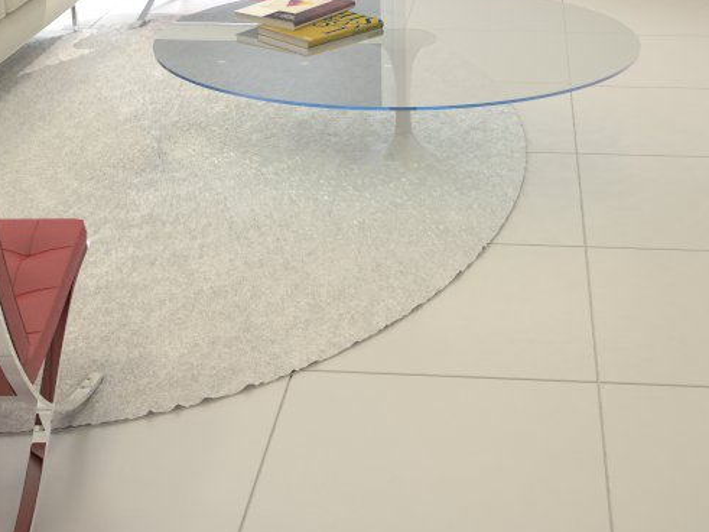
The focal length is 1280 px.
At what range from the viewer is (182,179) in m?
4.02

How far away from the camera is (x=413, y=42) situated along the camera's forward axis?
13.0 ft

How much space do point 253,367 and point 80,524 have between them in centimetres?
61

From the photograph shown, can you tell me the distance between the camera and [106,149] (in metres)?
4.27

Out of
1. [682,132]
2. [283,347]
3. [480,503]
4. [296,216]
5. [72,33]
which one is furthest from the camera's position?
[72,33]

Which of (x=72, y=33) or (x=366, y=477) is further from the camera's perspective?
(x=72, y=33)

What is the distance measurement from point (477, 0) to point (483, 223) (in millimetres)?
1070

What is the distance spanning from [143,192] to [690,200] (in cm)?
166

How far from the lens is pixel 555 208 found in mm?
3780

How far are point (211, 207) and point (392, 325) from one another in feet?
2.91

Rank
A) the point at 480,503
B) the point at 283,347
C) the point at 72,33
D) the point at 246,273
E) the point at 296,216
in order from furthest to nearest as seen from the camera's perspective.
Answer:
1. the point at 72,33
2. the point at 296,216
3. the point at 246,273
4. the point at 283,347
5. the point at 480,503

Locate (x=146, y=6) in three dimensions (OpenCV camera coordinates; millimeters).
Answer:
(-938, -1164, 5702)

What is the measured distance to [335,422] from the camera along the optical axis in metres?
2.82

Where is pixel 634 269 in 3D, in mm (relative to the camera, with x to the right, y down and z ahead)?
(749, 10, 3419)

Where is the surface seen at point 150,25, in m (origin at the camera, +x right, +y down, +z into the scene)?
(-0.90, -1.06, 5.60)

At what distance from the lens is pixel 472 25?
4.12m

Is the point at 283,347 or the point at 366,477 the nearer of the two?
the point at 366,477

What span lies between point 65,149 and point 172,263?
984mm

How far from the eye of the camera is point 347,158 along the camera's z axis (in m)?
4.14

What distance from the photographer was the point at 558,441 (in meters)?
2.73

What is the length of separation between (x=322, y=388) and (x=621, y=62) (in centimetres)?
145

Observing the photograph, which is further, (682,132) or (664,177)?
(682,132)

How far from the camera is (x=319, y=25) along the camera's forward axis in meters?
4.06
